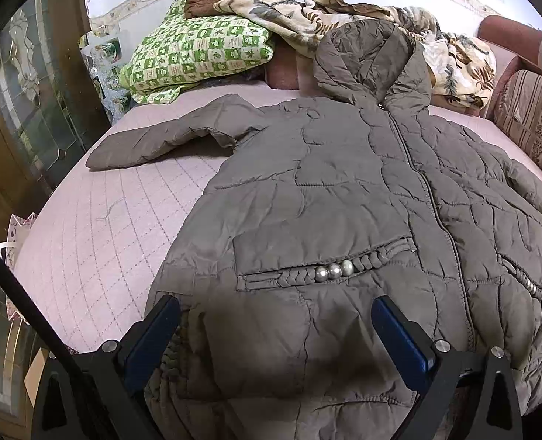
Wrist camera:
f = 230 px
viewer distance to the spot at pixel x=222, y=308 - 150 mm
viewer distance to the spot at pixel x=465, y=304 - 121 mm
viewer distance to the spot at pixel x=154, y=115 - 540 mm
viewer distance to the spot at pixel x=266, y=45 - 509 mm
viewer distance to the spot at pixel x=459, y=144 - 277 mm
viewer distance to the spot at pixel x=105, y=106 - 718 mm
